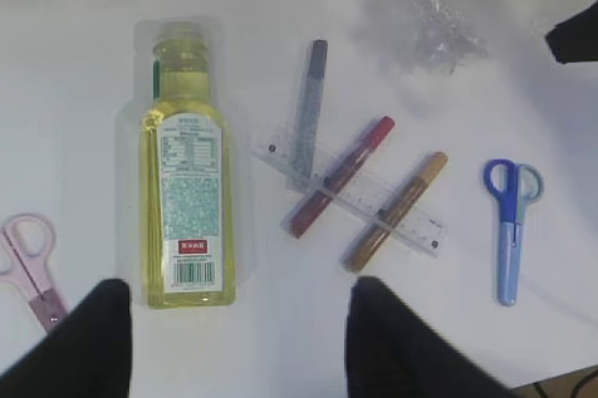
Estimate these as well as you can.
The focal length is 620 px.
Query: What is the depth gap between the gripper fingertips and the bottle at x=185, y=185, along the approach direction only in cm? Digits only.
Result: 26.8
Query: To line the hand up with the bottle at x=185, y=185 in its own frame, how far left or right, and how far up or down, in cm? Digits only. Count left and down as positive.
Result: (+3.3, +8.8)
